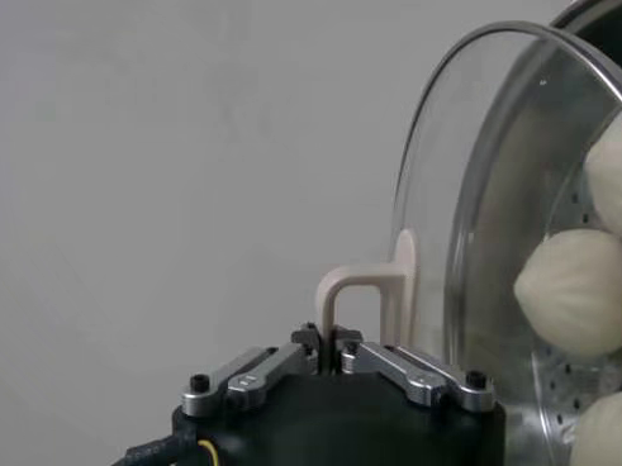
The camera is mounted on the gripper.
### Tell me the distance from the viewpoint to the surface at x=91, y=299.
approximately 53.3 cm

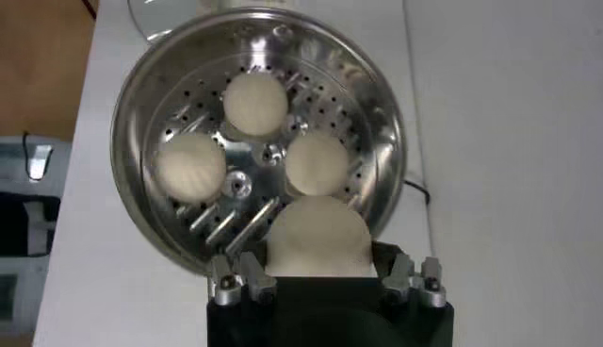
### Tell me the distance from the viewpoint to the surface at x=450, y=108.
approximately 52.4 cm

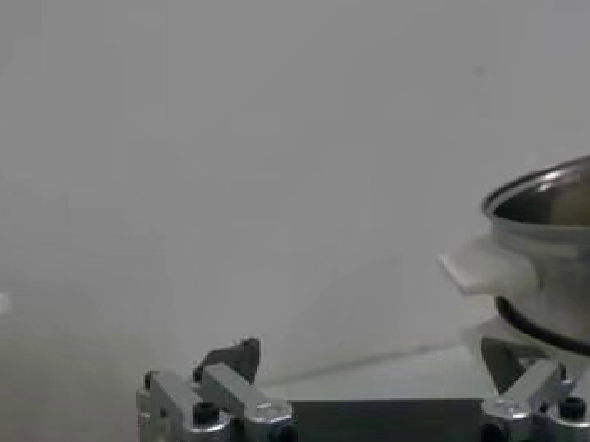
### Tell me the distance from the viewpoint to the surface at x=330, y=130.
approximately 67.7 cm

